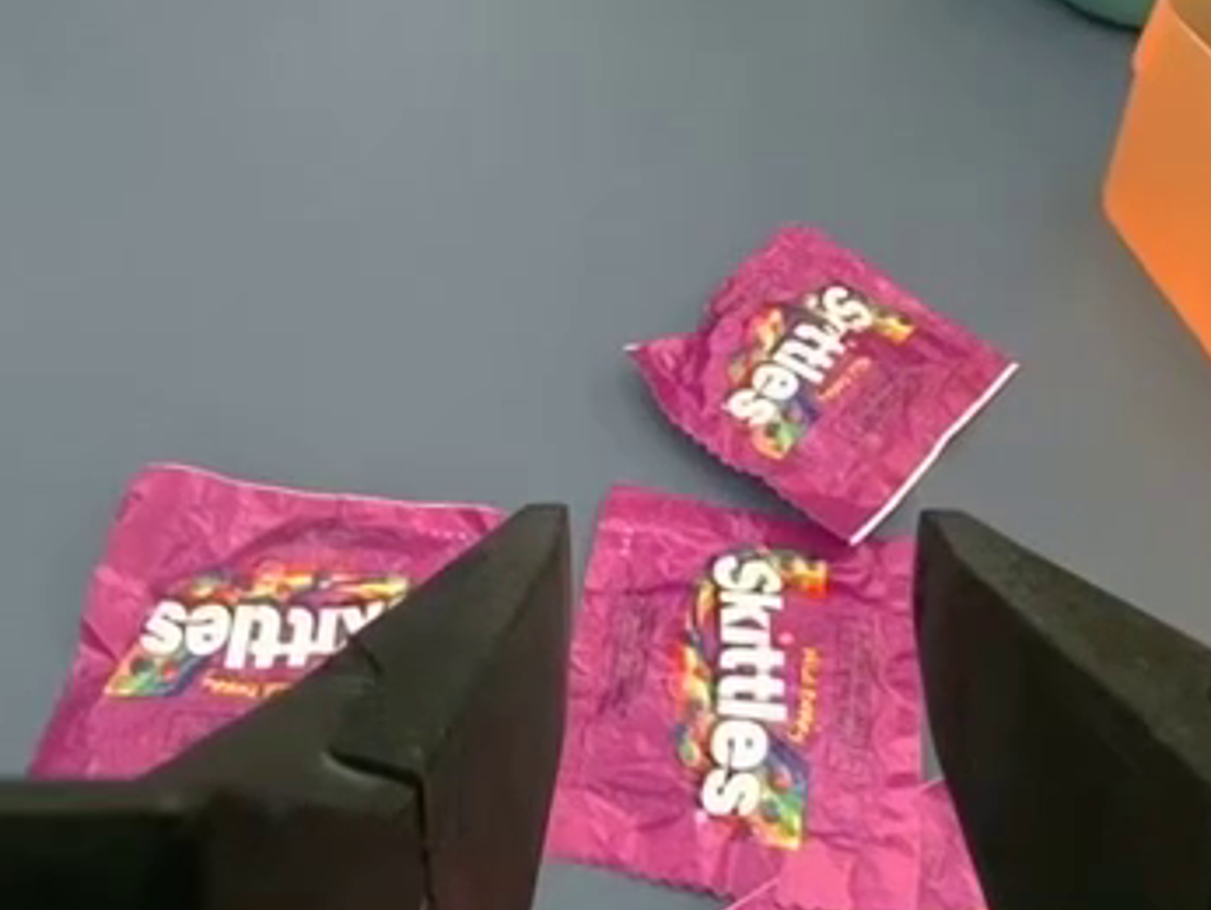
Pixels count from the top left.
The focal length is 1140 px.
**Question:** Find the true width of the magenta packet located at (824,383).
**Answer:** approx. 0.07m

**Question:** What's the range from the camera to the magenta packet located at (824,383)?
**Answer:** approx. 0.27m

